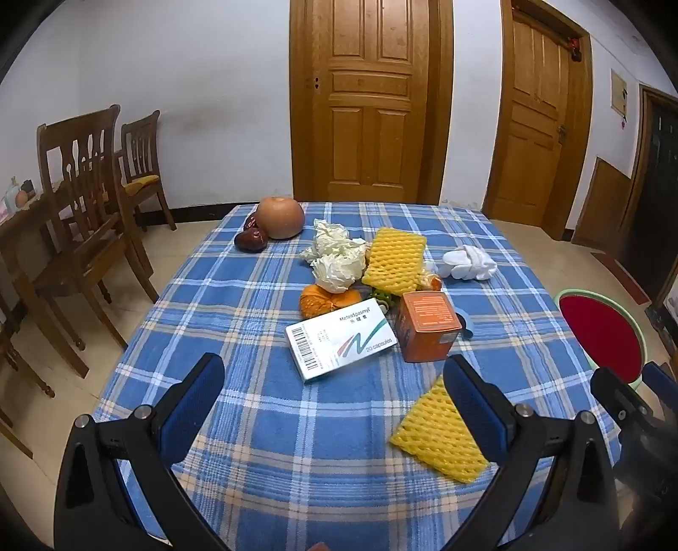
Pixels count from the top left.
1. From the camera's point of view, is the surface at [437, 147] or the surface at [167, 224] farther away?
Comparing how far the surface at [167, 224] and the surface at [437, 147] are from the camera, the farther is the surface at [167, 224].
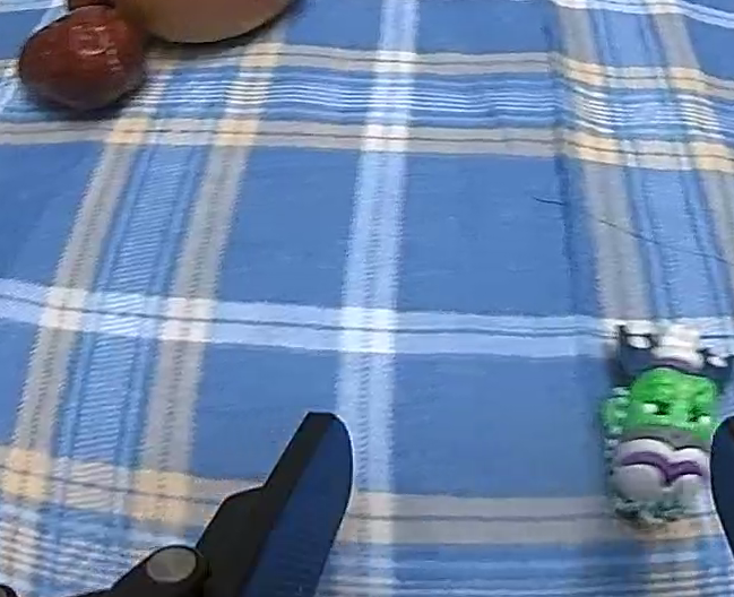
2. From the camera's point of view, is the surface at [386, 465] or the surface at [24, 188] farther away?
Comparing how far the surface at [24, 188] and the surface at [386, 465] are from the camera, the farther is the surface at [24, 188].
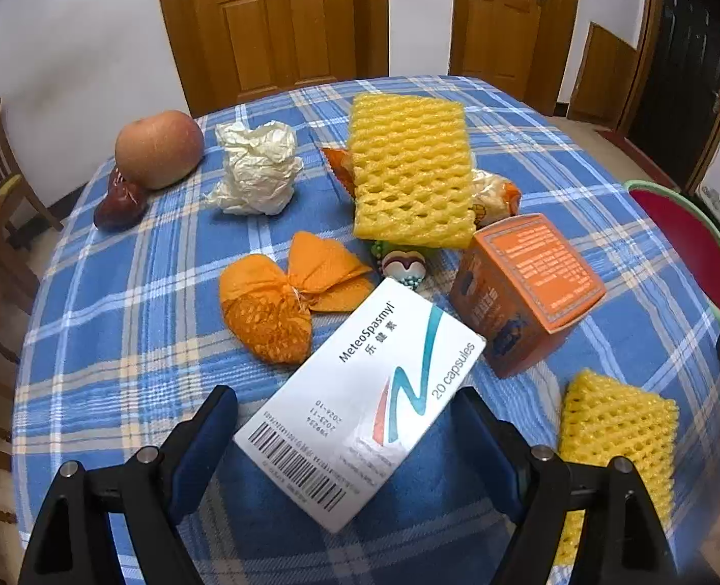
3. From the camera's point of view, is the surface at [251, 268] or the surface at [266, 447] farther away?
Comparing how far the surface at [266, 447] and the surface at [251, 268] are from the camera, the farther is the surface at [251, 268].
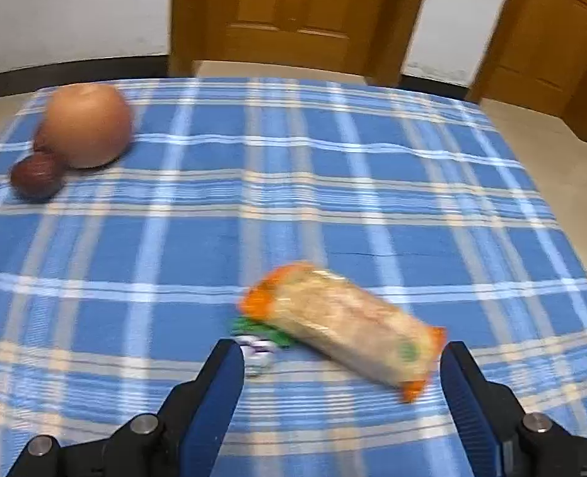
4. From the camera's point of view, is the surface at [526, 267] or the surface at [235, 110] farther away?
Comparing how far the surface at [235, 110] and the surface at [526, 267] are from the camera, the farther is the surface at [235, 110].
